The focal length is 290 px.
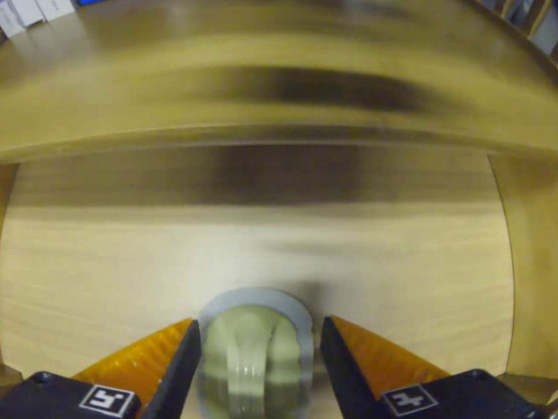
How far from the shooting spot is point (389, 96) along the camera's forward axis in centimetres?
10.2

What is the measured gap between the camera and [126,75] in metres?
0.102

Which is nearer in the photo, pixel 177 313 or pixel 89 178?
pixel 177 313

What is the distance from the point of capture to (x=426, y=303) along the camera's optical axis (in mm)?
185

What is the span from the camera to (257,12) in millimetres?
127

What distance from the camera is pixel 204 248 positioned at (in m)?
0.199

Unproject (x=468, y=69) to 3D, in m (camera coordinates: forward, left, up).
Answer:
(0.116, -0.108, 0.089)

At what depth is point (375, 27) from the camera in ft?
0.412

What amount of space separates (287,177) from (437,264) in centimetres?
14.2

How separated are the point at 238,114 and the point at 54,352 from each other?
247 mm

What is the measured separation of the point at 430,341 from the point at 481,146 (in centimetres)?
16.1

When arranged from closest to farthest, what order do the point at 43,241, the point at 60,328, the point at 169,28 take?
the point at 169,28
the point at 60,328
the point at 43,241

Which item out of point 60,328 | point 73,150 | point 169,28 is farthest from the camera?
point 60,328

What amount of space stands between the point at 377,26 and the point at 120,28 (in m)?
0.155

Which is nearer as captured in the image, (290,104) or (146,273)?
(290,104)

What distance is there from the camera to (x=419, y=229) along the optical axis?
0.209 metres

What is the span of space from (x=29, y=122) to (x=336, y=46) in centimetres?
15.4

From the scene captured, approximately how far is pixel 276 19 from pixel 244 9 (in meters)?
0.025

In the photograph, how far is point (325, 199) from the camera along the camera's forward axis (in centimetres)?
21.7

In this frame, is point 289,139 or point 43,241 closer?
point 289,139

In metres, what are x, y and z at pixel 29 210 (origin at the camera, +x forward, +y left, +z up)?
(0.200, 0.238, -0.001)

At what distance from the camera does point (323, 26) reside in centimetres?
12.2

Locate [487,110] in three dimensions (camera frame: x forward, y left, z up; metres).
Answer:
(0.104, -0.102, 0.054)
